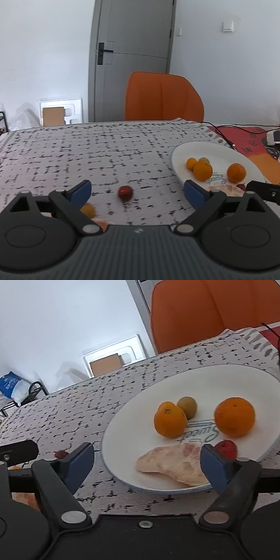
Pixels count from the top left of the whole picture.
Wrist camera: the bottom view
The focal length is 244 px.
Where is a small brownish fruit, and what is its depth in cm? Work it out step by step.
Position in the image: (187, 406)
Opposite edges: (182, 397), (195, 414)
Apparent span = √((195 - 182)² + (414 - 397)²) = 21 px
Actual span ≈ 2.7 cm
Depth = focal length × actual span / apparent span = 244 × 2.7 / 21 = 31.4 cm
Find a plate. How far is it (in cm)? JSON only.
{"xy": [269, 383], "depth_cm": 24.3}
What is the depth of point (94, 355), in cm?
184.3
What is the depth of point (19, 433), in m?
0.47
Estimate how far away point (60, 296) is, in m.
1.66
